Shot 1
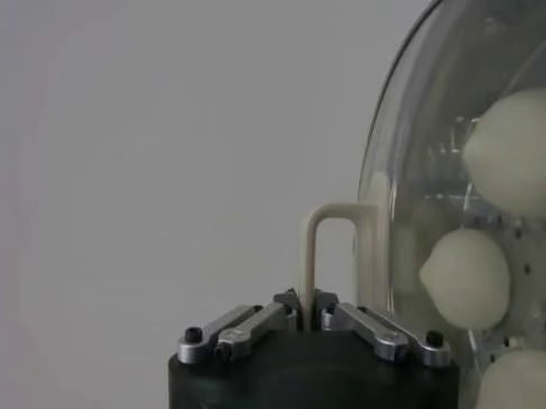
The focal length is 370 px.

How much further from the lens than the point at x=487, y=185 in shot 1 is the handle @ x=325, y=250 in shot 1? I'd say 27.8 centimetres.
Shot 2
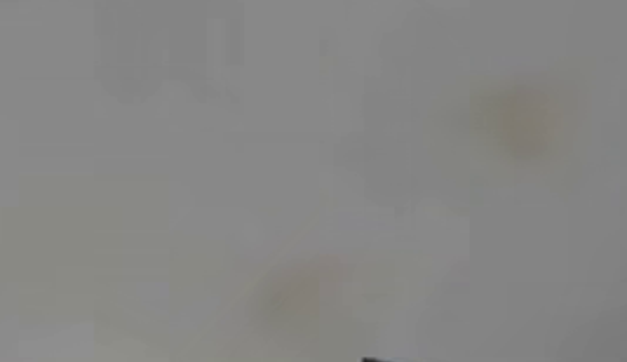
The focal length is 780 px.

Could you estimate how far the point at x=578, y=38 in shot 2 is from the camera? Looks like 67.3 centimetres.
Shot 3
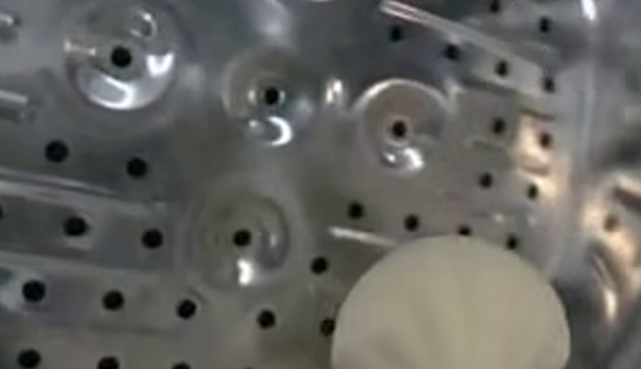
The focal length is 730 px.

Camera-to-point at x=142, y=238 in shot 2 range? Its depth is about 63.9 centimetres.
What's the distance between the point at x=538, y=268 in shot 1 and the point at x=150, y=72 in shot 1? My estimate is 48.5 centimetres.
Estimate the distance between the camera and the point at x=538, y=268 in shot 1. Maybe 20.7 centimetres.
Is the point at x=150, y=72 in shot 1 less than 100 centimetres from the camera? yes
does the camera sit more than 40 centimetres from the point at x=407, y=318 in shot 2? yes
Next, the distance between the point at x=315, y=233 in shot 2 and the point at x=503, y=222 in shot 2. Best guess: 15.4 centimetres.
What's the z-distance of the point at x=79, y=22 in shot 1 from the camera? The depth is 49.9 centimetres.
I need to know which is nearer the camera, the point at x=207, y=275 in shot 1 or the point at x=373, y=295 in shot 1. The point at x=373, y=295 in shot 1 is the nearer one.
